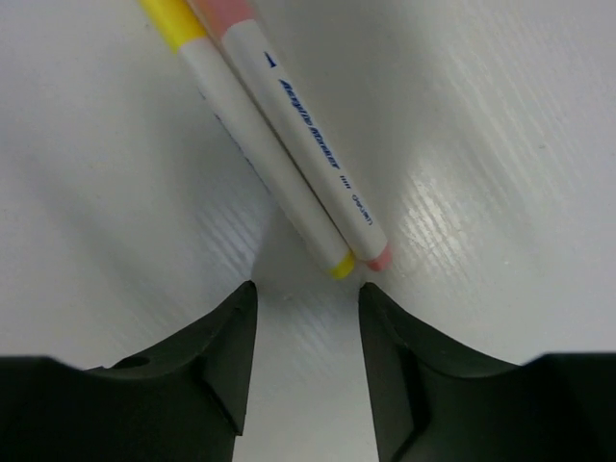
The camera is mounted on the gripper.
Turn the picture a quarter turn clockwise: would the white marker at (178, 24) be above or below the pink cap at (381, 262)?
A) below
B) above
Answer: B) above
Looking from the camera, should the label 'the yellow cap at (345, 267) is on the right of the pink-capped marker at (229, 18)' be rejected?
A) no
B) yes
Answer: A) no
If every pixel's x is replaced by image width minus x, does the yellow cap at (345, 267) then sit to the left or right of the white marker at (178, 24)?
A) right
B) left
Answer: B) left
